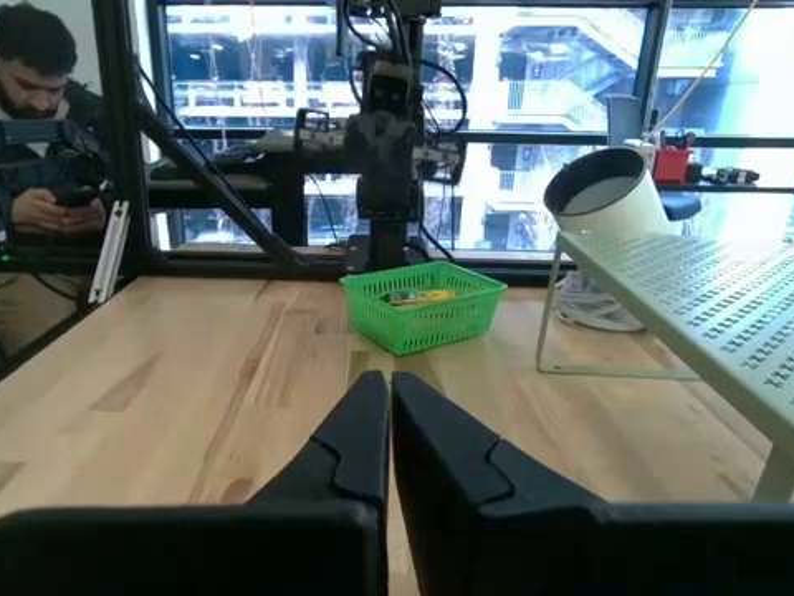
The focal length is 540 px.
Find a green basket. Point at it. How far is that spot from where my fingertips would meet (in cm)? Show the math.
Where the fingertips would meet: at (397, 389), depth ≈ 10.9 cm
Green basket: at (407, 330), depth ≈ 53.3 cm
Ahead = object depth − fingertip depth = 53.3 − 10.9 = 42.4 cm
Right of the fingertips ≈ 5.1 cm
Down from the fingertips ≈ 1.3 cm
Straight-line distance = √(ahead² + right² + down²) = √(42.4² + 5.1² + 1.3²) = 42.7 cm
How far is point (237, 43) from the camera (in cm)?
334.7
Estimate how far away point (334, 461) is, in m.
0.07
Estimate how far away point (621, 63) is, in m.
3.36
